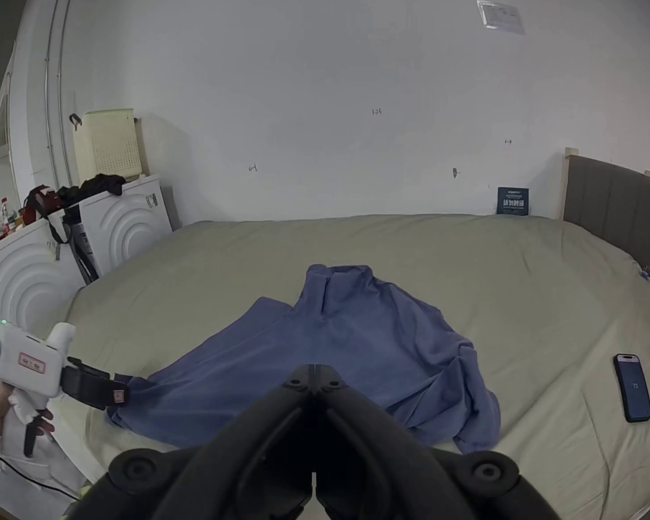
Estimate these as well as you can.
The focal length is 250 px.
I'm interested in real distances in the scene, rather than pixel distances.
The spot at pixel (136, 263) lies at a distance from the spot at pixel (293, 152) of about 0.867 m.
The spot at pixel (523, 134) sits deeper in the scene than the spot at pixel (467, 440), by 0.609 m.
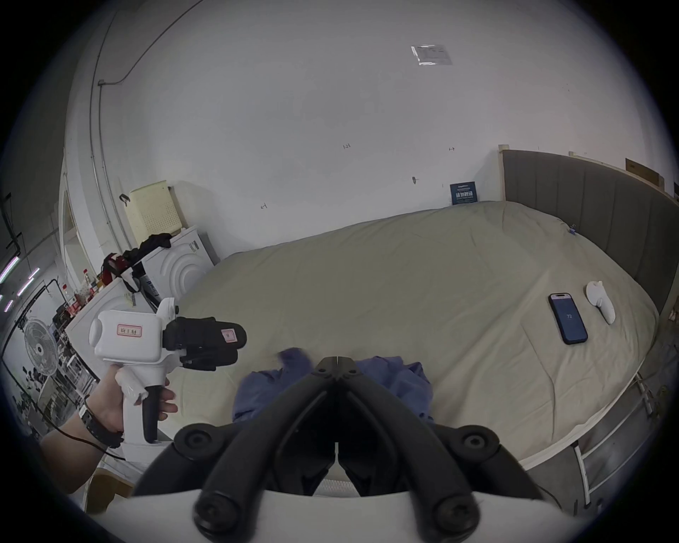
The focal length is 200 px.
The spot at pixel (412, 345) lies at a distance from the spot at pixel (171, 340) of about 0.402 m.
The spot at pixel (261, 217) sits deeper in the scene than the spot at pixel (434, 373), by 0.994 m.
